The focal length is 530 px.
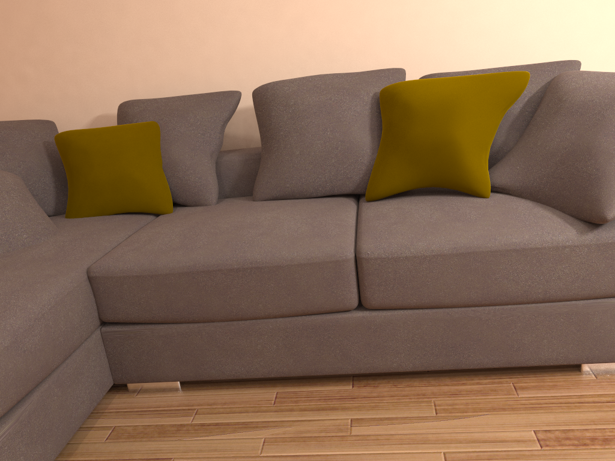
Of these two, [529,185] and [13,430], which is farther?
[529,185]

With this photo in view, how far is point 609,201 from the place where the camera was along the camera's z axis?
5.50 ft

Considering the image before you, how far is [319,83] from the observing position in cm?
257

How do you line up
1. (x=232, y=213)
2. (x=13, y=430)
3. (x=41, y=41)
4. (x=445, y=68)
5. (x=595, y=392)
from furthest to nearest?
(x=41, y=41), (x=445, y=68), (x=232, y=213), (x=595, y=392), (x=13, y=430)

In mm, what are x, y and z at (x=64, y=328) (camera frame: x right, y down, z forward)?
(-819, 329, 1795)

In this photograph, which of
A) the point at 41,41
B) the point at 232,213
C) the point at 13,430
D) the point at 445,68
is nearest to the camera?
the point at 13,430

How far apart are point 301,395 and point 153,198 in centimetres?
123

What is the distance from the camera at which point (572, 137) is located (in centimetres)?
190

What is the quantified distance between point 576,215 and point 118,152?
2035 mm

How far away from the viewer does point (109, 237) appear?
2.29 meters

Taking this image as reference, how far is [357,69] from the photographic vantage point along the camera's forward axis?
9.93 feet

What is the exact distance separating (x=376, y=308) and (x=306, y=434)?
0.49 metres

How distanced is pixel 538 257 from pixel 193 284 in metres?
1.19

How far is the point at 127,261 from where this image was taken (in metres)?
1.97

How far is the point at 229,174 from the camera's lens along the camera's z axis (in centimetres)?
282

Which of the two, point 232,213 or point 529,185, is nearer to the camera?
point 529,185

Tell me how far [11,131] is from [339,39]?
5.96 feet

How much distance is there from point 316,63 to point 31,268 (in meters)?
1.87

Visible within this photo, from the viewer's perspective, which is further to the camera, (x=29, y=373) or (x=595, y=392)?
(x=595, y=392)

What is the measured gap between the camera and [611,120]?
1.81m

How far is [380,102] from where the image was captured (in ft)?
8.05

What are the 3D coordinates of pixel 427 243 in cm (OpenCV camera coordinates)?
(41, 4, 180)

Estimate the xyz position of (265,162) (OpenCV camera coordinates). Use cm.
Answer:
(-21, -33, 261)
